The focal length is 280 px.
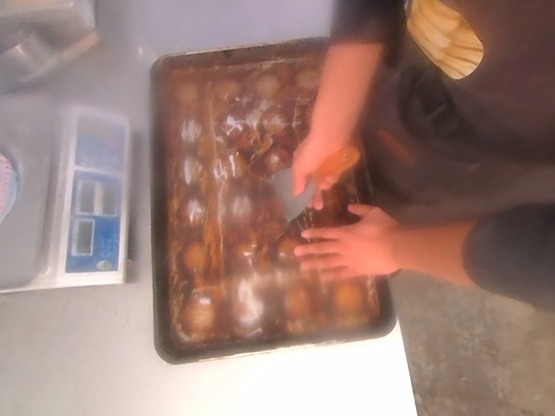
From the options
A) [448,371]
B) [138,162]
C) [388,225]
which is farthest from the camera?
[448,371]

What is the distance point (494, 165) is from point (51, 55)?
0.83 metres

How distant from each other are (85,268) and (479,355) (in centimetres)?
153.1

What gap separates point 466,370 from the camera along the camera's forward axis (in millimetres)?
1224

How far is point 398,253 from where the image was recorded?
1.467 feet

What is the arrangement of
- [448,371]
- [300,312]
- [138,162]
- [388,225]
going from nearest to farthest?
[388,225] → [300,312] → [138,162] → [448,371]

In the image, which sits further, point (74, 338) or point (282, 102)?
point (282, 102)

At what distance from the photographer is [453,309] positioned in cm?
134.2

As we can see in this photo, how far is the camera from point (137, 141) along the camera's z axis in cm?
59.5

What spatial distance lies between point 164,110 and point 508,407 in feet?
5.71

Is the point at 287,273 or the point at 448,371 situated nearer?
the point at 287,273

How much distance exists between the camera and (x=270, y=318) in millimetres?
521

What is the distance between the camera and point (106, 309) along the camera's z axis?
529mm

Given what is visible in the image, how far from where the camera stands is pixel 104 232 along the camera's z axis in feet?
1.70

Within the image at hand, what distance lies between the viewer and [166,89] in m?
0.63

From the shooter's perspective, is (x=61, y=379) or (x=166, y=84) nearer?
(x=61, y=379)

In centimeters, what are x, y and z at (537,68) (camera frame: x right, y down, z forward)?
(16.2, -8.7, 17.7)

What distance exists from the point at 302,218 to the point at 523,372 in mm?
1515

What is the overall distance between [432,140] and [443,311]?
1.27m

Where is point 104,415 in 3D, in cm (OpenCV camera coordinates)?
(-29.9, 35.8, 49.1)

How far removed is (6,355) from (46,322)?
65 mm

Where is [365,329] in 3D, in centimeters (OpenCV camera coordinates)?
(14.9, 20.6, 48.2)

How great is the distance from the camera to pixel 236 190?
58.1 centimetres
